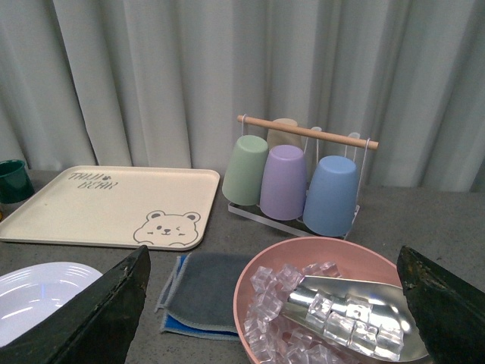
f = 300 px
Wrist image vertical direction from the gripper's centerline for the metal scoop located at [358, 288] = down
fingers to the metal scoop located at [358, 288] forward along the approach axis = 5.8 in
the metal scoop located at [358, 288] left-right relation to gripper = right
